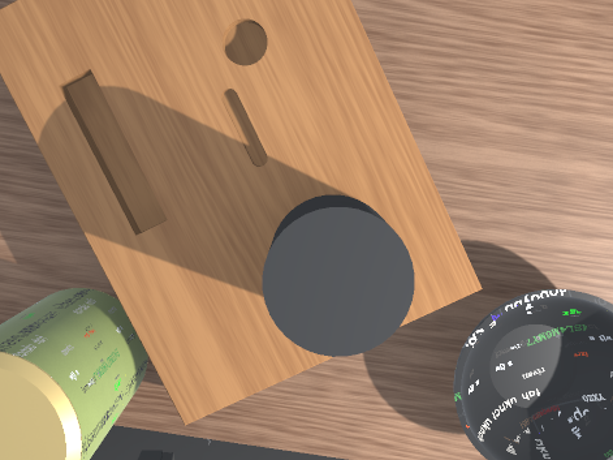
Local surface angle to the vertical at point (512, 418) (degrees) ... 45°
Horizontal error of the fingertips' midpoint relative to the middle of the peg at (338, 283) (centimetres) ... 0.8 centimeters
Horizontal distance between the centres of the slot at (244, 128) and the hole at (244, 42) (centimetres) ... 3.5 centimeters
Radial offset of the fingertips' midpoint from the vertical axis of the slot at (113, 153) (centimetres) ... 10.2 centimeters
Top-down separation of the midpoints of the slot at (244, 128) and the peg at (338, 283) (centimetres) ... 6.7 centimeters
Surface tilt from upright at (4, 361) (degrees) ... 45°
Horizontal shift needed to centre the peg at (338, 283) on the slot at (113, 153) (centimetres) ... 10.4 centimeters
